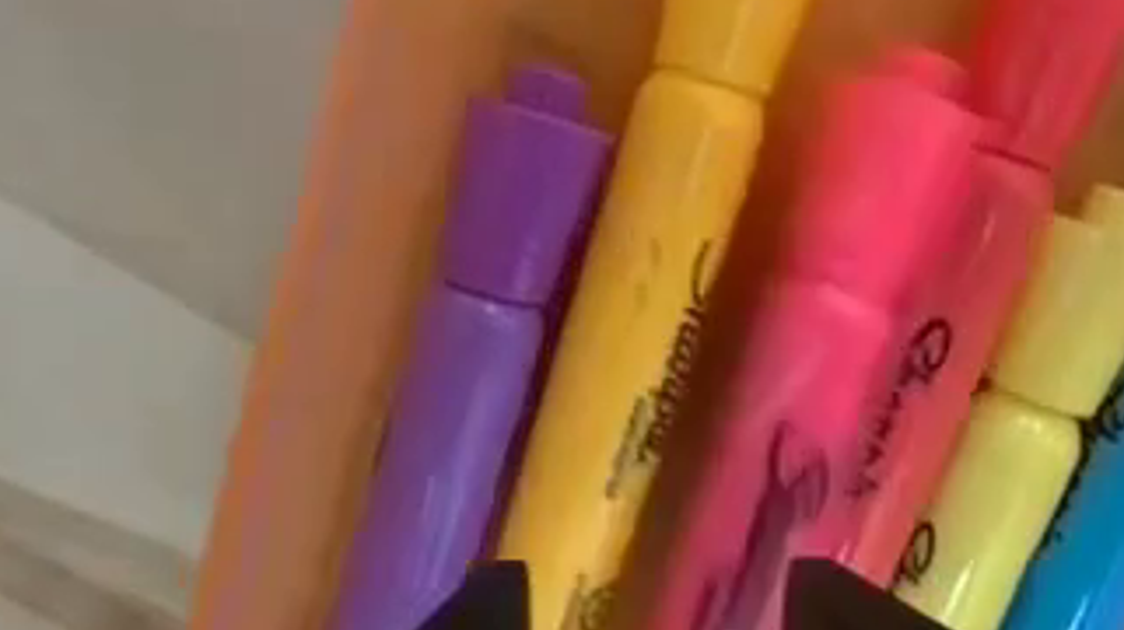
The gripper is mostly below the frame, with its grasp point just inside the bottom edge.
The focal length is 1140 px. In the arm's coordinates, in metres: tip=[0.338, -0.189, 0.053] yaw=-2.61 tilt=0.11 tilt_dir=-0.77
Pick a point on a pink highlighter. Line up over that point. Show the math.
Pink highlighter: at (807, 488)
Spot straight below the gripper: (659, 491)
Gap right in the image ≈ 0.019 m
Gap up in the image ≈ 0.002 m
Image right, in the arm's axes = (cos(yaw), sin(yaw)) = (cos(-2.61), sin(-2.61)) = (-0.862, -0.507)
Image up, in the arm's axes = (-sin(yaw), cos(yaw)) = (0.507, -0.862)
Move = gap right · image right + gap up · image up = 0.019 · (-0.862, -0.507) + 0.002 · (0.507, -0.862) = (-0.015, -0.011) m
New position = tip + move = (0.338, -0.189) + (-0.015, -0.011) = (0.323, -0.200) m
Length of the move = √((-0.015)² + (-0.011)²) = 0.019 m
Already lined up (within 0.02 m)? 0.019 < 0.02, so yes
